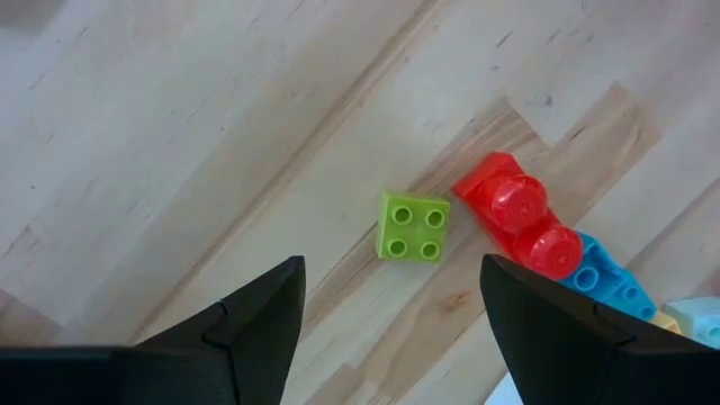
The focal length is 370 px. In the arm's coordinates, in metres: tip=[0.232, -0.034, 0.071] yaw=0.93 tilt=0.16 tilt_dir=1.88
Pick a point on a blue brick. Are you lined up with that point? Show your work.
Blue brick: at (603, 280)
Spot straight below the gripper: (367, 205)
Gap right in the image ≈ 0.124 m
Gap up in the image ≈ -0.040 m
Image right, in the arm's axes = (cos(yaw), sin(yaw)) = (cos(0.93), sin(0.93)) = (0.598, 0.802)
Image up, in the arm's axes = (-sin(yaw), cos(yaw)) = (-0.802, 0.598)
Move = gap right × image right + gap up × image up = 0.124 × (0.598, 0.802) + (-0.040) × (-0.802, 0.598) = (0.106, 0.076) m
New position = tip + move = (0.232, -0.034) + (0.106, 0.076) = (0.338, 0.042) m
Length of the move = √(0.106² + 0.076²) = 0.130 m
Lined up (within 0.02 m)? 0.130 ≥ 0.02, so no
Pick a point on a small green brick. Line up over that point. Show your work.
Small green brick: at (413, 228)
Spot straight below the gripper: (367, 205)
Gap right in the image ≈ 0.021 m
Gap up in the image ≈ -0.008 m
Image right, in the arm's axes = (cos(yaw), sin(yaw)) = (cos(0.93), sin(0.93)) = (0.598, 0.802)
Image up, in the arm's axes = (-sin(yaw), cos(yaw)) = (-0.802, 0.598)
Move = gap right × image right + gap up × image up = 0.021 × (0.598, 0.802) + (-0.008) × (-0.802, 0.598) = (0.019, 0.012) m
New position = tip + move = (0.232, -0.034) + (0.019, 0.012) = (0.251, -0.022) m
Length of the move = √(0.019² + 0.012²) = 0.022 m
Lined up before moving (within 0.02 m)? 0.022 ≥ 0.02, so no
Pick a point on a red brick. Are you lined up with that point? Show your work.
Red brick: at (518, 214)
Spot straight below the gripper: (367, 205)
Gap right in the image ≈ 0.065 m
Gap up in the image ≈ 0.002 m
Image right, in the arm's axes = (cos(yaw), sin(yaw)) = (cos(0.93), sin(0.93)) = (0.598, 0.802)
Image up, in the arm's axes = (-sin(yaw), cos(yaw)) = (-0.802, 0.598)
Move = gap right × image right + gap up × image up = 0.065 × (0.598, 0.802) + 0.002 × (-0.802, 0.598) = (0.037, 0.053) m
New position = tip + move = (0.232, -0.034) + (0.037, 0.053) = (0.269, 0.019) m
Length of the move = √(0.037² + 0.053²) = 0.065 m
Lined up (within 0.02 m)? 0.065 ≥ 0.02, so no
